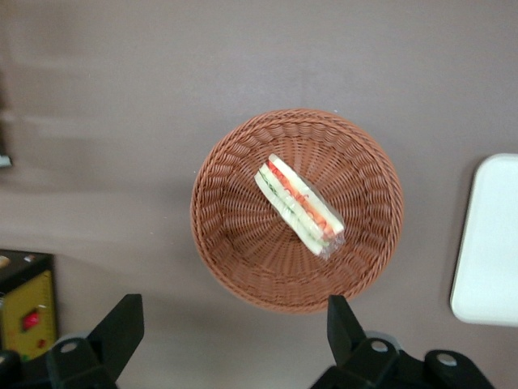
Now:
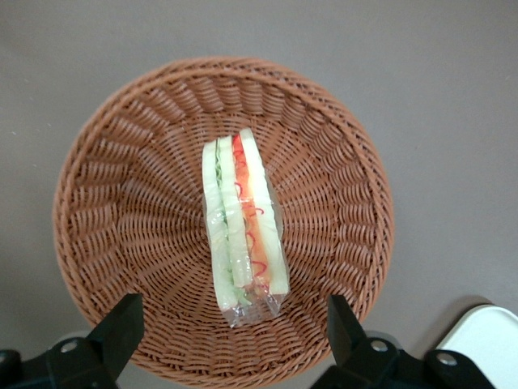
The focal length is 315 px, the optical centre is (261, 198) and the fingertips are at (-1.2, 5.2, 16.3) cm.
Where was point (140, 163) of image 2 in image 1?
[228, 185]
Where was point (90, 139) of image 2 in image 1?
[203, 180]
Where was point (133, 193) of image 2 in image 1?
[228, 205]
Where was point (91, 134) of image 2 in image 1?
[202, 177]
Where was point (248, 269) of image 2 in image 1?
[317, 228]
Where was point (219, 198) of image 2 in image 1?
[281, 202]
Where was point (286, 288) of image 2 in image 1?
[342, 226]
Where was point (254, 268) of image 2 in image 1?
[320, 226]
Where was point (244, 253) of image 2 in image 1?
[311, 222]
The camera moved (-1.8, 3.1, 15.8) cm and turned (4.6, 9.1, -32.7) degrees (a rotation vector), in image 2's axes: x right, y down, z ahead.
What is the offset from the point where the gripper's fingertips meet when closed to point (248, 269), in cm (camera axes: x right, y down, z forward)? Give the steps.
Match in image 1: (317, 228)
Lens distortion: small, but the shift is too small to rely on once the turn is undone
Estimated depth ~ 20.0 cm
Right of the camera = (x - centre x) * depth / focal length = (248 - 261) * 20.0 / 315 = -0.8 cm
Down from the camera = (y - centre y) * depth / focal length = (269 - 198) * 20.0 / 315 = 4.5 cm
From the fingertips = (right, down, depth) - fingertips = (-0.8, 4.5, 20.0) - (-1.2, 5.2, 16.3) = (0.4, -0.7, 3.7) cm
Between the fingers? no
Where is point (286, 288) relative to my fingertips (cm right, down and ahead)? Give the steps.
Match in image 1: (342, 226)
Lens distortion: small
Corrected for the turn = (342, 226) rotated by (-4.6, -9.1, 32.7) degrees = (259, 275)
Shift in x = 259 - 286 = -27 px
Pixels from centre = 259 - 261 = -2 px
Depth = (focal length * move right - pixels from centre * move ahead) / shift = (315 * (-1.8) - (-2) * 15.8) / (-27) = (-567 - (-31.6)) / (-27) = -535.4 / (-27) = 19.8 cm
Right of the camera = (x - centre x) * depth / focal length = (286 - 261) * 19.8 / 315 = 1.6 cm
Down from the camera = (y - centre y) * depth / focal length = (288 - 198) * 19.8 / 315 = 5.7 cm
From the fingertips = (right, down, depth) - fingertips = (1.6, 5.7, 19.8) - (-1.2, 5.2, 16.3) = (2.8, 0.5, 3.5) cm
Between the fingers? no
